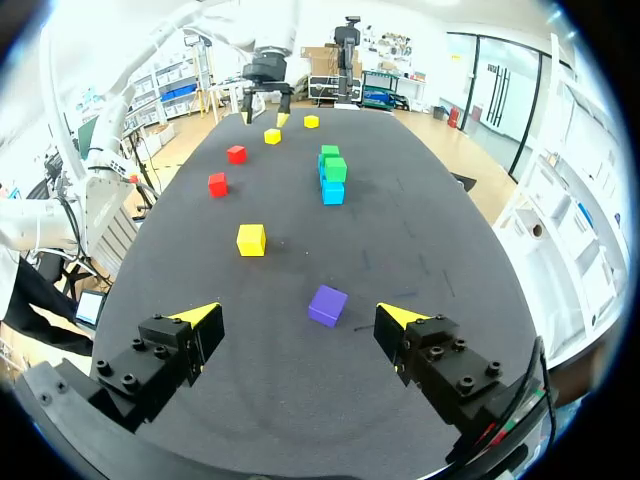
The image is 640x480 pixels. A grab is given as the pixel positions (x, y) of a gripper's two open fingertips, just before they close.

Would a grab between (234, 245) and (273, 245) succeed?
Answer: Yes

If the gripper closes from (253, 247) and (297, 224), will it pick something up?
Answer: No

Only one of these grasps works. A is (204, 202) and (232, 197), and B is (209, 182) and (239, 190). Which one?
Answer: B

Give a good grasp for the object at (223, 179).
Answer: [[207, 191], [233, 185]]

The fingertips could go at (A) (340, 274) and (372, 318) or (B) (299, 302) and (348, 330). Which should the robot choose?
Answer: B

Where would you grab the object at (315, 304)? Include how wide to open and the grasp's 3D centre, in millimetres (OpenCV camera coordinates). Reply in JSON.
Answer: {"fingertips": [[305, 300], [349, 320]], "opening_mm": 52, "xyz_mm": [21, 82, 214]}

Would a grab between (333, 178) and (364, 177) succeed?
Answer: No

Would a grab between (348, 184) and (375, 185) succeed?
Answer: No

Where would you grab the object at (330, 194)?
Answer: [[318, 173], [347, 174]]

